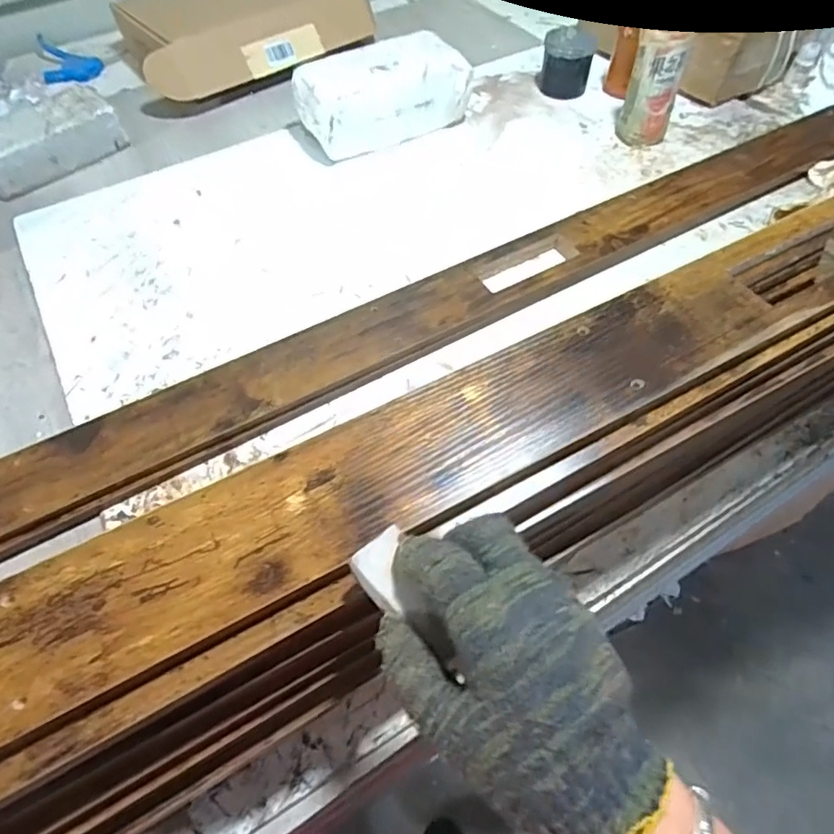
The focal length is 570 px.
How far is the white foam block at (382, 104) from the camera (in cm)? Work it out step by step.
Edges: (298, 118), (472, 67)
Physical size ≈ 27.0 cm
Size in the image = √((472 - 298)² + (118 - 67)²) = 181 px
Depth = focal length × physical size / size in the image = 570 × 27.0 / 181 = 85.0 cm
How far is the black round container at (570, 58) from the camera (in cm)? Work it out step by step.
Edges: (567, 26), (567, 100)
Physical size ≈ 12.1 cm
Size in the image = 100 - 26 = 74 px
Depth = focal length × physical size / size in the image = 570 × 12.1 / 74 = 93.2 cm
